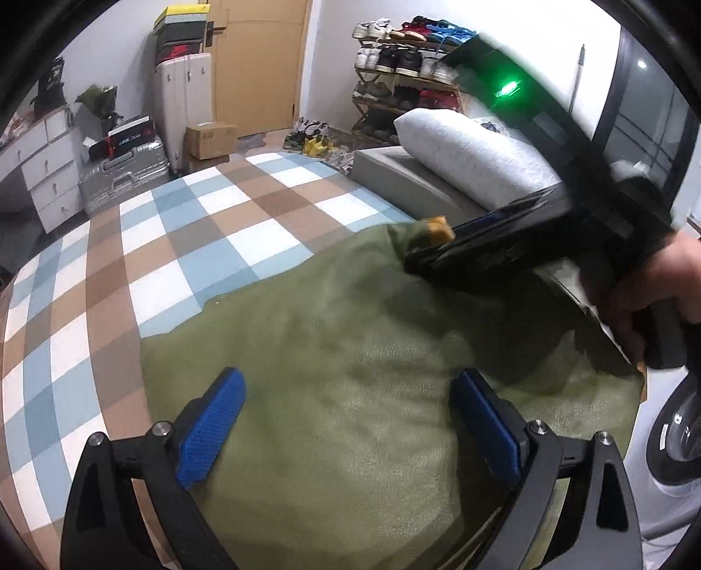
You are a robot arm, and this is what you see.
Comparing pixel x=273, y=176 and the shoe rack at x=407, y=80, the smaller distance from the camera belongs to pixel x=273, y=176.
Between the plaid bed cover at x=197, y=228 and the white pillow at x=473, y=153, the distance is 15.3 inches.
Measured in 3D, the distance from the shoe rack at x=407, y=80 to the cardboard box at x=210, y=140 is 38.2 inches.
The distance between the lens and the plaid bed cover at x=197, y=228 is 12.4 inches.
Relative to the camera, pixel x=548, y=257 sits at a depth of 5.6 inches.
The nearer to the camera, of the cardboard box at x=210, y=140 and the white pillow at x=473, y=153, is the white pillow.
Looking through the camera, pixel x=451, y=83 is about 31.7 inches away.
